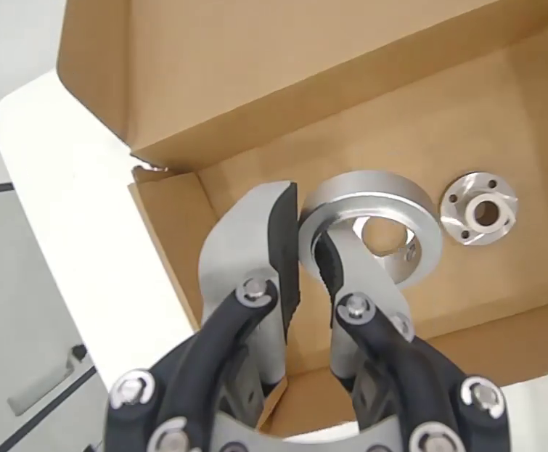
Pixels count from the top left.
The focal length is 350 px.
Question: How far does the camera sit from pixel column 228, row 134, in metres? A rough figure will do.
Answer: approximately 0.25m

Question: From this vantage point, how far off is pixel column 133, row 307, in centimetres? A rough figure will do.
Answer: approximately 35cm

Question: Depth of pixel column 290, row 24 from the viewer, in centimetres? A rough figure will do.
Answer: approximately 22cm

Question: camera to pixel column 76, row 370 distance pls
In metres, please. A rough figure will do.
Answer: approximately 0.65m

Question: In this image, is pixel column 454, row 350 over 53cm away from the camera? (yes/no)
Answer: no

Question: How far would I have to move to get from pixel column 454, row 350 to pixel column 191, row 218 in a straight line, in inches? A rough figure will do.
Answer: approximately 9in

